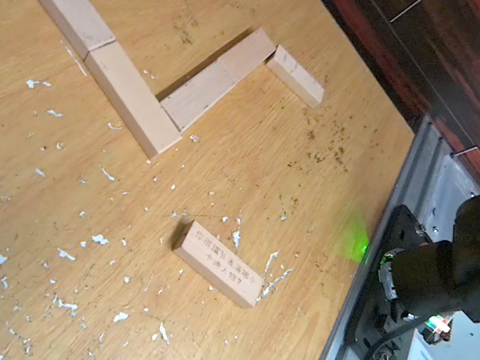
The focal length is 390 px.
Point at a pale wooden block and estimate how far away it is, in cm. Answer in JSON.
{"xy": [112, 68], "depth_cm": 30.4}
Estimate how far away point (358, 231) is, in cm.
43.1
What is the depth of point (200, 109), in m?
0.346
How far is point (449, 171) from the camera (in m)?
0.597
